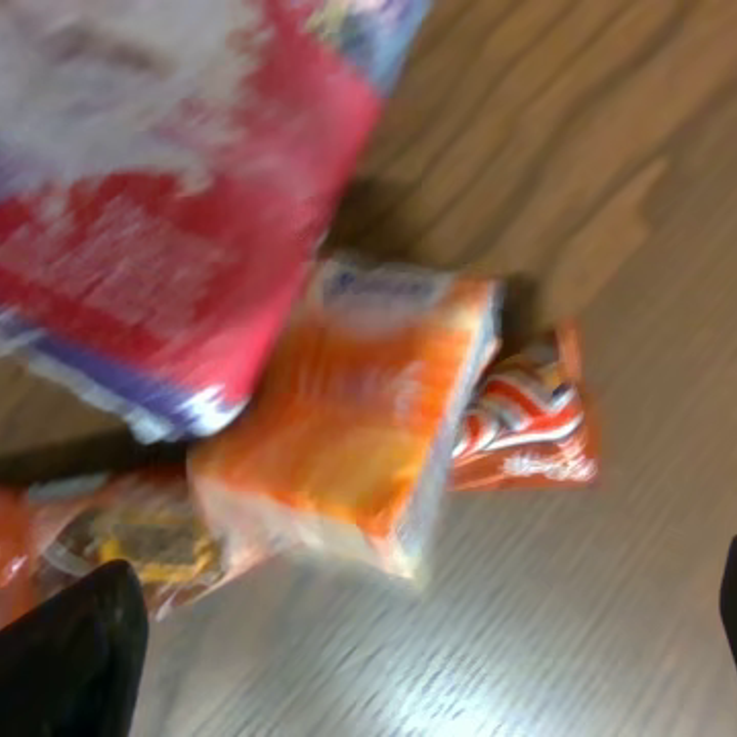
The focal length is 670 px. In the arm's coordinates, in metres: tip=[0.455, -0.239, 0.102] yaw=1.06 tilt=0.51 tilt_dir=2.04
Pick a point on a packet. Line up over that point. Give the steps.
Packet: at (320, 478)
Going straight down, the gripper lands at: (342, 520)
Gap right in the picture ≈ -0.004 m
Gap up in the picture ≈ 0.008 m
Picture right, in the arm's axes = (cos(yaw), sin(yaw)) = (cos(1.06), sin(1.06)) = (0.489, 0.872)
Picture up, in the arm's axes = (-sin(yaw), cos(yaw)) = (-0.872, 0.489)
Move = gap right · picture right + gap up · picture up = -0.004 · (0.489, 0.872) + 0.008 · (-0.872, 0.489) = (-0.009, 0.000) m
Target = tip + move = (0.455, -0.239) + (-0.009, 0.000) = (0.446, -0.239) m
Distance to move = √((-0.009)² + 0.000²) = 0.009 m
Lined up before moving (within 0.02 m)? 0.009 < 0.02, so yes
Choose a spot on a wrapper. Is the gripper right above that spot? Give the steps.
Wrapper: at (50, 529)
Going straight down, the gripper lands at: (342, 520)
Gap right in the picture ≈ -0.066 m
Gap up in the picture ≈ -0.009 m
Picture right, in the arm's axes = (cos(yaw), sin(yaw)) = (cos(1.06), sin(1.06)) = (0.489, 0.872)
Picture up, in the arm's axes = (-sin(yaw), cos(yaw)) = (-0.872, 0.489)
Move = gap right · picture right + gap up · picture up = -0.066 · (0.489, 0.872) + (-0.009) · (-0.872, 0.489) = (-0.024, -0.062) m
Target = tip + move = (0.455, -0.239) + (-0.024, -0.062) = (0.431, -0.301) m
Distance to move = √((-0.024)² + (-0.062)²) = 0.066 m
Lined up (within 0.02 m)? 0.066 ≥ 0.02, so no
